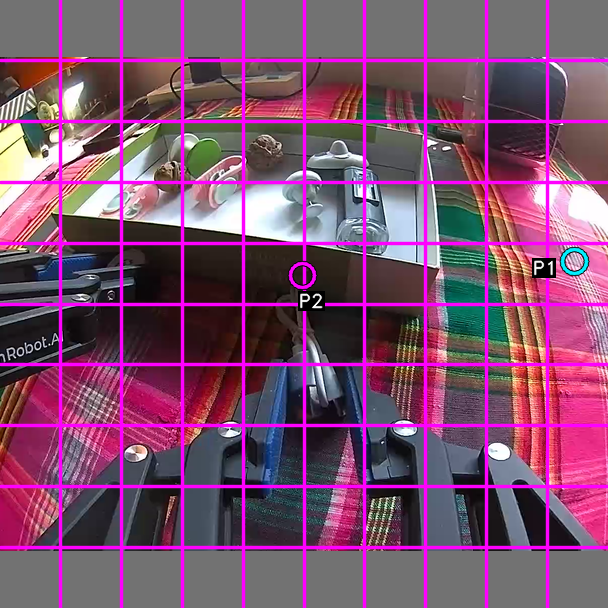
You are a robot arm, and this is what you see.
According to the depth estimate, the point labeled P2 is 6 inches from the camera.
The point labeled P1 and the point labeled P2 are 8 inches apart.
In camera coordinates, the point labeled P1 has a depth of 7 inches.
